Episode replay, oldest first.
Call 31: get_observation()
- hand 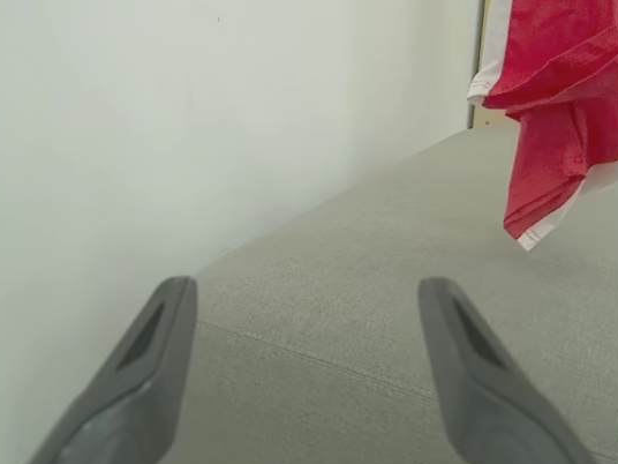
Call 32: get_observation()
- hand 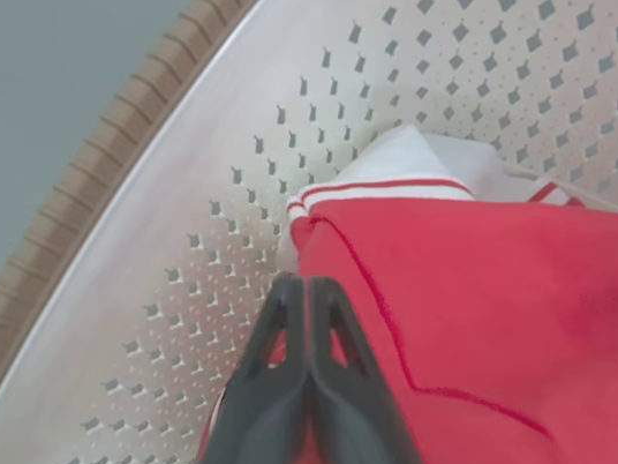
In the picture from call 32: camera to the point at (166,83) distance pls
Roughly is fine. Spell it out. thirteen centimetres
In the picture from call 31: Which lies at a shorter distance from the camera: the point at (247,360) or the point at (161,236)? the point at (247,360)
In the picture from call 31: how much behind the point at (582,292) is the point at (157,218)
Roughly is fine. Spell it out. thirty-four centimetres
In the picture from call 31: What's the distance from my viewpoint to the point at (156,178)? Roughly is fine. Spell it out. eighty-two centimetres
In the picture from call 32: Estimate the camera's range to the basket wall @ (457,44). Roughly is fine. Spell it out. twenty centimetres
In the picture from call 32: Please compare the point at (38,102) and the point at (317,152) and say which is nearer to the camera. the point at (317,152)
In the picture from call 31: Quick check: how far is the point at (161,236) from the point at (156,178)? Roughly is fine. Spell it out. nine centimetres
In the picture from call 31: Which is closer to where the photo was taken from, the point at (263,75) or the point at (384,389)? the point at (384,389)
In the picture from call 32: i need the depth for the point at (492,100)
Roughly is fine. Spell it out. twenty-two centimetres
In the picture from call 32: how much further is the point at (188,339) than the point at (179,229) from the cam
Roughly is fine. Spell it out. three centimetres
